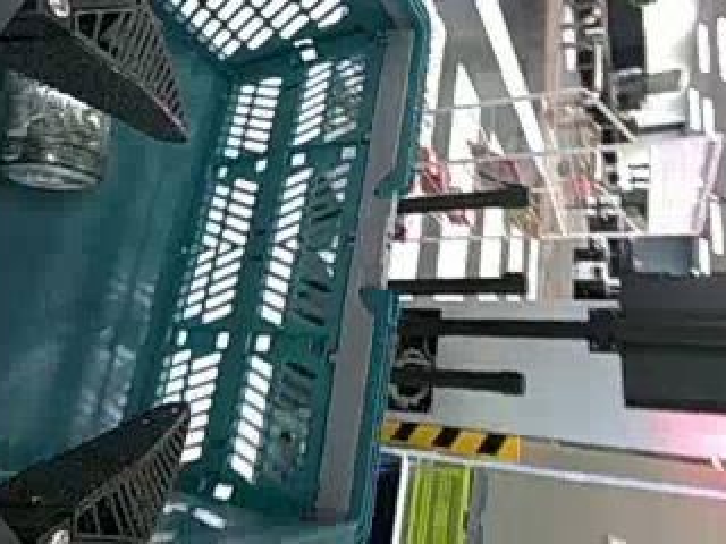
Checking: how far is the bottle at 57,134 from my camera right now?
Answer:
34.7 centimeters
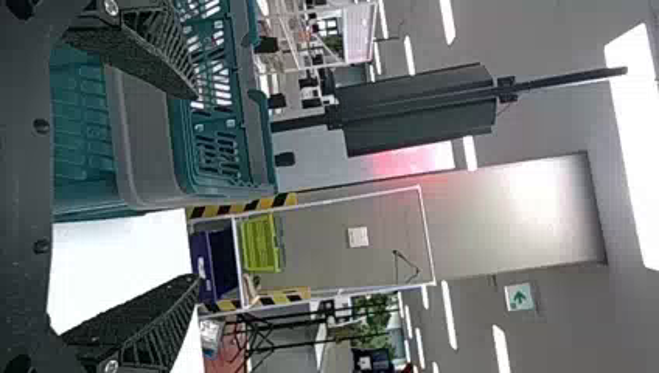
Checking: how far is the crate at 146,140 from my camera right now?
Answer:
25.6 centimeters
